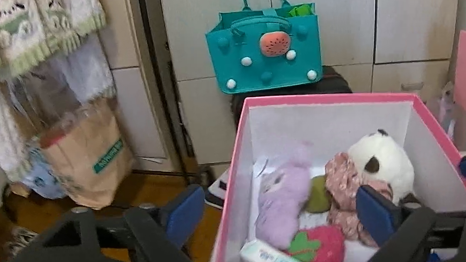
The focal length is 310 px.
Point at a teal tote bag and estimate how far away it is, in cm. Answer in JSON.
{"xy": [265, 49], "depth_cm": 78.4}
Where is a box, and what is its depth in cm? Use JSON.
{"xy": [332, 122], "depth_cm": 36.3}
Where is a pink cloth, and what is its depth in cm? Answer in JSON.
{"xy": [344, 180], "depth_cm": 29.1}
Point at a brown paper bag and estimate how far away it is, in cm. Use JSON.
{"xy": [90, 159], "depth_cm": 95.2}
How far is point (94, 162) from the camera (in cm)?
96.7
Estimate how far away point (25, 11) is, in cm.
61.9
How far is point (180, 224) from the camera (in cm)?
11.4
